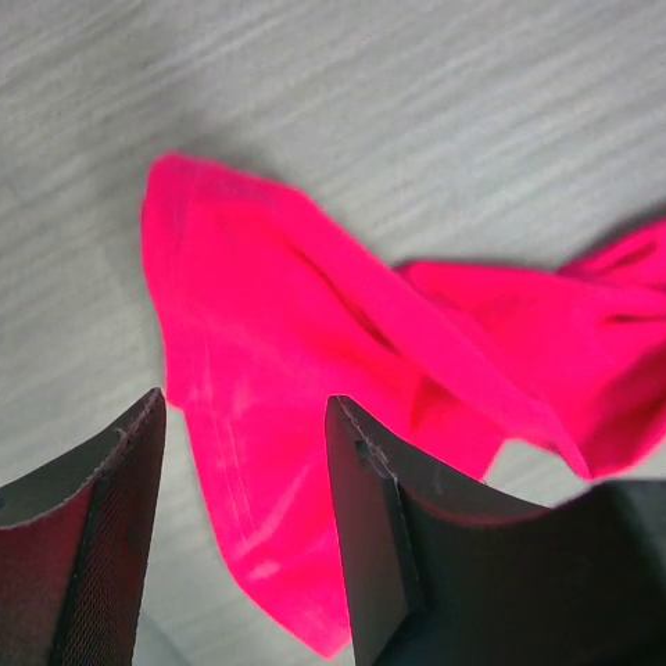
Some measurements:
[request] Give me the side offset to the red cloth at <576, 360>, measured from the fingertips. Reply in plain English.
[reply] 15.1 centimeters right to line up with the red cloth at <576, 360>.
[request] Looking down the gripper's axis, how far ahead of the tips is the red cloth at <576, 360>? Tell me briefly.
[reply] About 7.1 centimeters.
